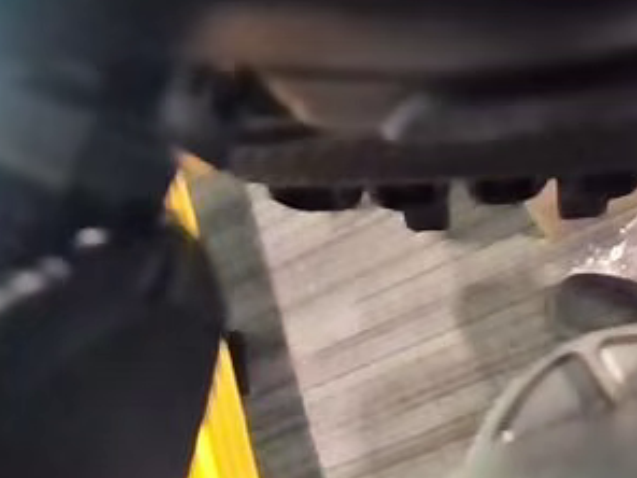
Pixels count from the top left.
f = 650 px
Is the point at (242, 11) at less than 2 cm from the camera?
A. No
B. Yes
A.
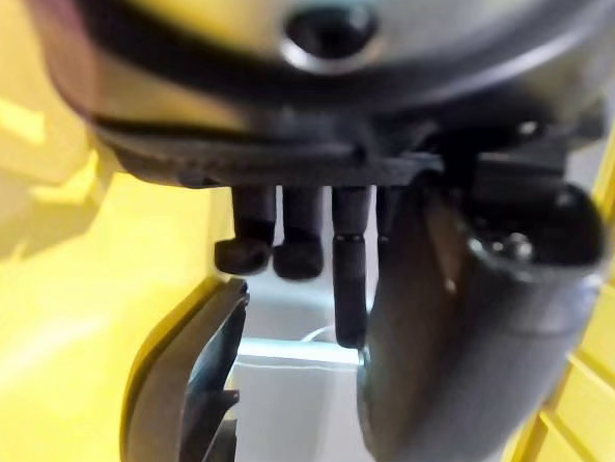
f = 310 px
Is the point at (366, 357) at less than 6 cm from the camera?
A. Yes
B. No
B.
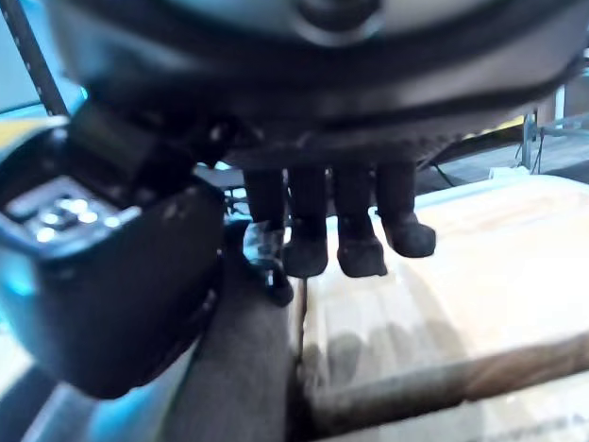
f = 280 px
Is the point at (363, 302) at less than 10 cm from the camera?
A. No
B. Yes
A.
